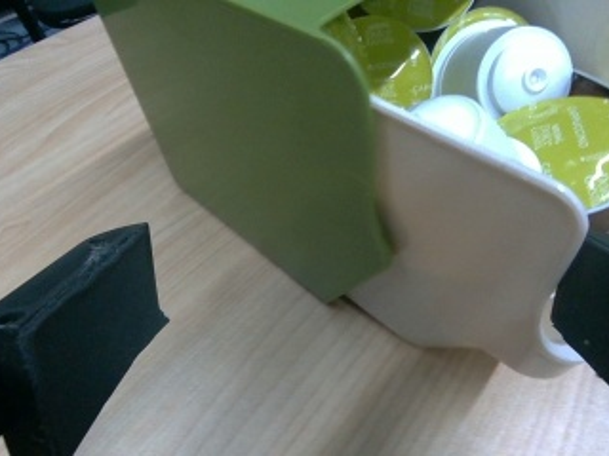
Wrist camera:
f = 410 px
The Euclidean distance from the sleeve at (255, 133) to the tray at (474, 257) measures 7.8 cm.
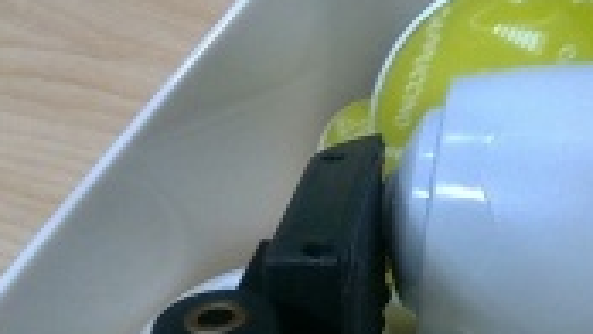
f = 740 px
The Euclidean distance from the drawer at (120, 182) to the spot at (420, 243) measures 4.5 cm.
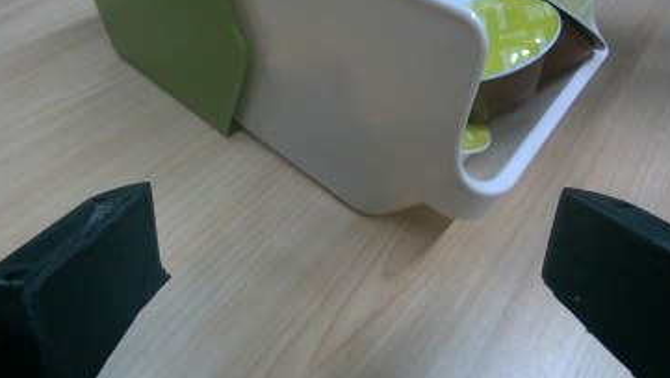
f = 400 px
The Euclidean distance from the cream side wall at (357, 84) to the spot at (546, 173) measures 13.4 cm.
